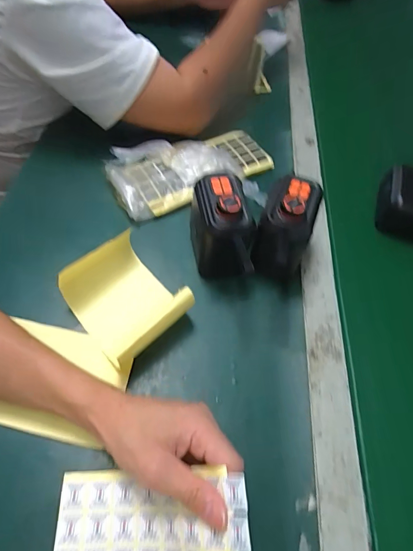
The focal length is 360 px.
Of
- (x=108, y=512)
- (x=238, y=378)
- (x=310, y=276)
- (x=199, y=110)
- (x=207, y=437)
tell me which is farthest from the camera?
(x=199, y=110)

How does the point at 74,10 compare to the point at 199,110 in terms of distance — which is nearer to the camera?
the point at 74,10

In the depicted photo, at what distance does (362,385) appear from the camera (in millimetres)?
564

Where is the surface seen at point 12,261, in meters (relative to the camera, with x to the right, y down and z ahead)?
(-0.241, -0.022, 0.419)

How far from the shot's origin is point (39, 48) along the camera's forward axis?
1.267 ft

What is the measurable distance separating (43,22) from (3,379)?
0.385 meters

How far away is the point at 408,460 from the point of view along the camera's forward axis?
0.527 m

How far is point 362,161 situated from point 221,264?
0.683 m

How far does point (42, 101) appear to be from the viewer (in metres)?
0.487

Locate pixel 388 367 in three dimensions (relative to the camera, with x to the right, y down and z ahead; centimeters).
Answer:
(25.4, 12.3, 55.2)

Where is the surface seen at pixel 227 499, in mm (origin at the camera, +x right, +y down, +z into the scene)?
(11, 146, 258)

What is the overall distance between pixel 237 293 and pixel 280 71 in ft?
1.643

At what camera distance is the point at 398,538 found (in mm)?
492

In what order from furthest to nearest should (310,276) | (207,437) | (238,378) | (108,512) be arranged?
1. (310,276)
2. (238,378)
3. (108,512)
4. (207,437)

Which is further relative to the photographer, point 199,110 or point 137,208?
point 199,110

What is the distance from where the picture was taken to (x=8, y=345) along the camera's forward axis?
301 mm

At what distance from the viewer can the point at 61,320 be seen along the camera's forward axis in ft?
1.239

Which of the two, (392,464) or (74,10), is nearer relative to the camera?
(74,10)

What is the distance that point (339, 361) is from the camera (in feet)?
1.273

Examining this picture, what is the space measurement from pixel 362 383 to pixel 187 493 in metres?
0.385

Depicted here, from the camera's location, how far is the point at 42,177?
46.6cm

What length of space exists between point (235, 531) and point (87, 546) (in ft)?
0.403

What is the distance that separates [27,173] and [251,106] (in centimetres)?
40.5
